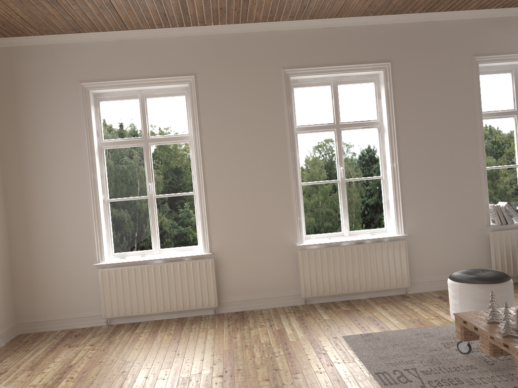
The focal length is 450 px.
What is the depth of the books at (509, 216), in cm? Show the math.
Edges: (504, 205), (511, 224)
Real size ≈ 22.8 cm
Size in pixels = √((511 - 504)² + (224 - 205)²) = 20 px
Distance = focal length · real size / size in pixels = 450 · 22.8 / 20 = 513.0 cm
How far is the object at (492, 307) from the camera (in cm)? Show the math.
Edges: (492, 291), (491, 323)
Real size ≈ 21.8 cm
Size in pixels = √((492 - 491)² + (323 - 291)²) = 32 px
Distance = focal length · real size / size in pixels = 450 · 21.8 / 32 = 306.6 cm
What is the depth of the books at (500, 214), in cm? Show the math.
Edges: (493, 204), (506, 224)
Real size ≈ 27.5 cm
Size in pixels = √((506 - 493)² + (224 - 204)²) = 24 px
Distance = focal length · real size / size in pixels = 450 · 27.5 / 24 = 515.6 cm
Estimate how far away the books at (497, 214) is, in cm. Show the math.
Edges: (496, 204), (496, 225)
Real size ≈ 24.2 cm
Size in pixels = 225 - 204 = 21 px
Distance = focal length · real size / size in pixels = 450 · 24.2 / 21 = 518.6 cm
